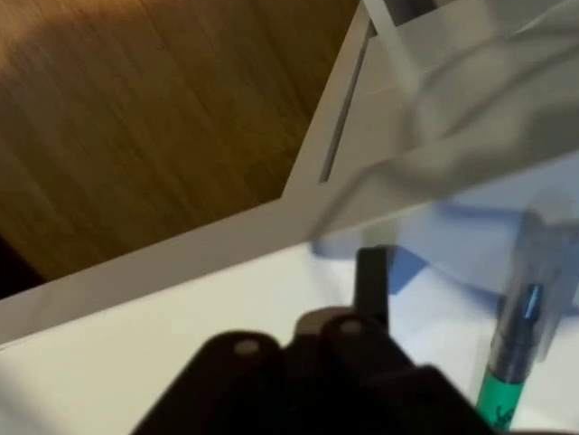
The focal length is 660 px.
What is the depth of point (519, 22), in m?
0.301
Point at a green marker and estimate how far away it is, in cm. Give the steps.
Position in the image: (516, 335)
Opposite edges: (490, 350), (534, 361)
Span in the image = sqrt((534 - 490)^2 + (361 - 350)^2) = 45 px
Real span: about 1.2 cm
Depth = focal length * real span / span in the image = 660 * 1.2 / 45 = 17.6 cm
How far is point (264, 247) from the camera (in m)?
0.182
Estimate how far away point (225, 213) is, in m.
1.055
